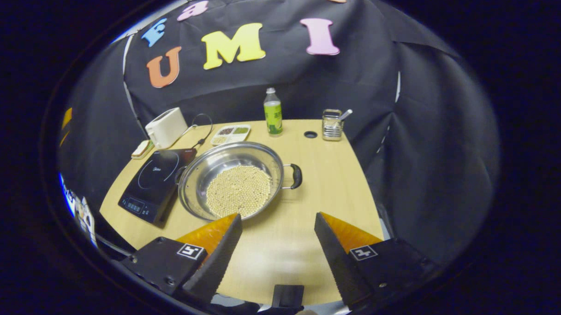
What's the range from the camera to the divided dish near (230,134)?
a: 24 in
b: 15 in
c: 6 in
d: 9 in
a
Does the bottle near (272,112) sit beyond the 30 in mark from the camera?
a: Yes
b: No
b
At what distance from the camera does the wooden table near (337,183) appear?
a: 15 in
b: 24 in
a
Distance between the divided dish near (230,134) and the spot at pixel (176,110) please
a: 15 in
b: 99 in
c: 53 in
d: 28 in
a
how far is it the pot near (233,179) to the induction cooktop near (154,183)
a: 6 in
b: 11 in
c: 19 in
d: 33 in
b
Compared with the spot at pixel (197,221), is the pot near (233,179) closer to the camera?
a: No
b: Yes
a
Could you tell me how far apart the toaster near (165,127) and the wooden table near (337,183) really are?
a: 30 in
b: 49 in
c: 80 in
a
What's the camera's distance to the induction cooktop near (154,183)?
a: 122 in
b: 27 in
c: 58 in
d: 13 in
d
